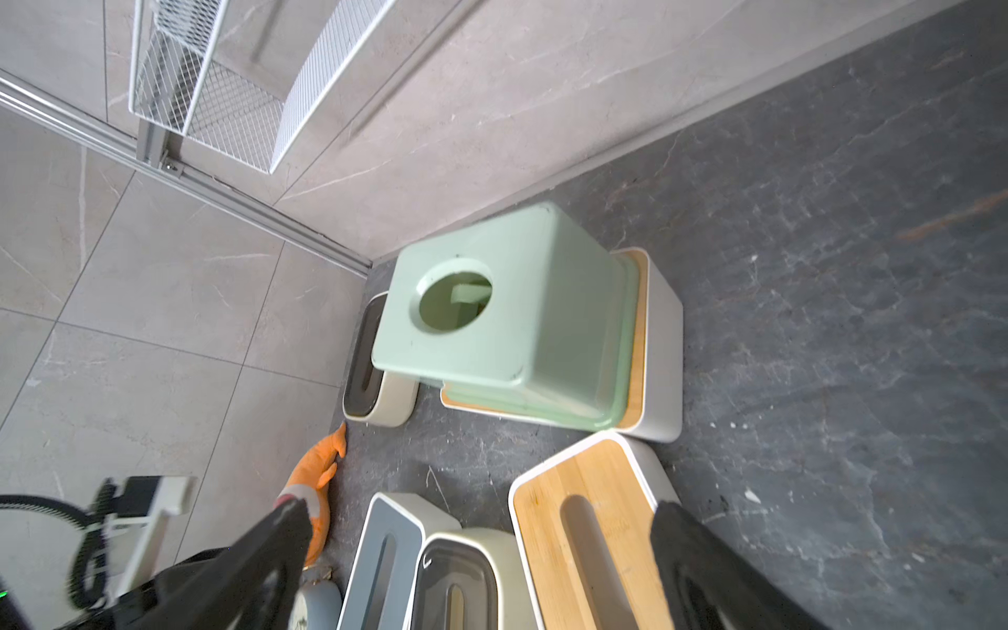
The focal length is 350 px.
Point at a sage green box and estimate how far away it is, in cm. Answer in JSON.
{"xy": [512, 300], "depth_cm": 20.6}
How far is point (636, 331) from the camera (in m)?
0.251
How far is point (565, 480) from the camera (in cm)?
29.2
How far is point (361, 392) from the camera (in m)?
0.549
